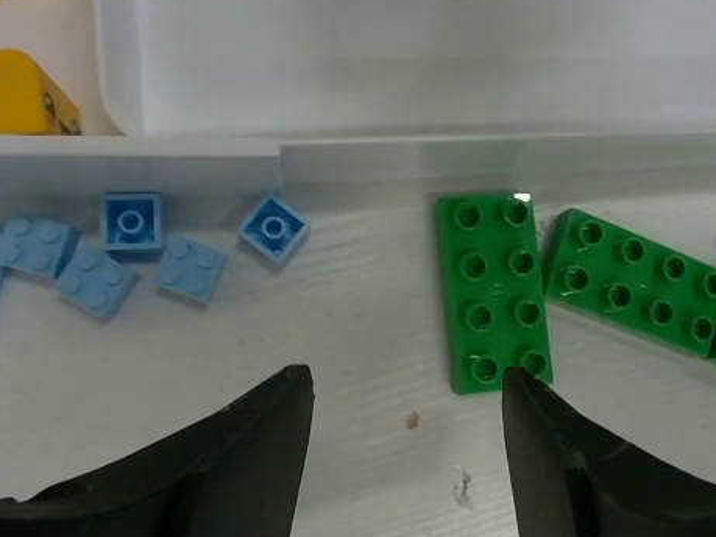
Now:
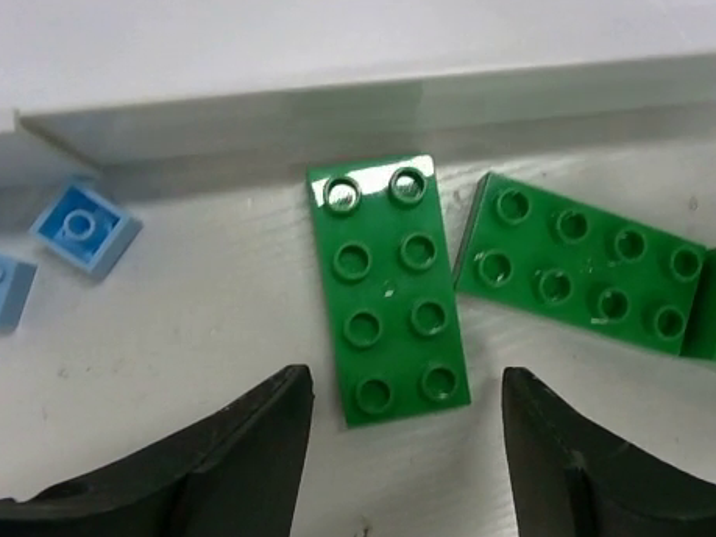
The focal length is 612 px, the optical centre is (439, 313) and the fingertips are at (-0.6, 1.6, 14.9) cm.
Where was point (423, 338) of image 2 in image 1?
[522, 328]
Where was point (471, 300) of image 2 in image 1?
[557, 302]
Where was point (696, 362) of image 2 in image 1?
out of view
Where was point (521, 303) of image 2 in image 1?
[592, 307]
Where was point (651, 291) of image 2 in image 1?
[688, 304]
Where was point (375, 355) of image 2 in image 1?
[486, 339]
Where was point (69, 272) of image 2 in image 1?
[262, 262]
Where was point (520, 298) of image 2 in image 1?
[592, 304]
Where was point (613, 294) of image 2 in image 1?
[661, 304]
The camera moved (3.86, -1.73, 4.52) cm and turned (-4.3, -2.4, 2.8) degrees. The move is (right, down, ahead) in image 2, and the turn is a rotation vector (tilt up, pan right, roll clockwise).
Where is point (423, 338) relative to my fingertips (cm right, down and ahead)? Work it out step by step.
Match in image 1: (522, 328)
Lens distortion: small
Without the rotation = (522, 328) rotated by (4.3, 2.4, -2.8) degrees = (548, 277)
Disparity in x = 548 - 423 = 125 px
Pixels from centre = 548 - 439 = 109 px
Depth = (focal length * move right - pixels from centre * move ahead) / disparity = (612 * 3.86 - 109 * 4.52) / 125 = (2362.32 - 492.68) / 125 = 1869.64 / 125 = 15.0 cm
Right of the camera = (x - centre x) * depth / focal length = (423 - 439) * 15.0 / 612 = -0.4 cm
Down from the camera = (y - centre y) * depth / focal length = (338 - 313) * 15.0 / 612 = 0.6 cm
From the fingertips = (right, down, depth) - fingertips = (-0.4, 0.6, 15.0) - (-0.6, 1.6, 14.9) = (0.2, -1.0, 0.1) cm
Would the fingertips close on that exact spot? maybe
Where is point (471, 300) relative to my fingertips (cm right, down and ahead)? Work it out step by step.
Match in image 1: (557, 302)
Lens distortion: small
Without the rotation = (557, 302) rotated by (4.3, 2.4, -2.8) degrees = (583, 249)
Disparity in x = 583 - 471 = 112 px
Pixels from centre = 583 - 439 = 144 px
Depth = (focal length * move right - pixels from centre * move ahead) / disparity = (612 * 3.86 - 144 * 4.52) / 112 = (2362.32 - 650.88) / 112 = 1711.44 / 112 = 15.3 cm
Right of the camera = (x - centre x) * depth / focal length = (471 - 439) * 15.3 / 612 = 0.8 cm
Down from the camera = (y - centre y) * depth / focal length = (300 - 313) * 15.3 / 612 = -0.3 cm
From the fingertips = (right, down, depth) - fingertips = (0.8, -0.3, 15.3) - (-0.6, 1.6, 14.9) = (1.4, -1.9, 0.4) cm
Would the fingertips close on that exact spot? no
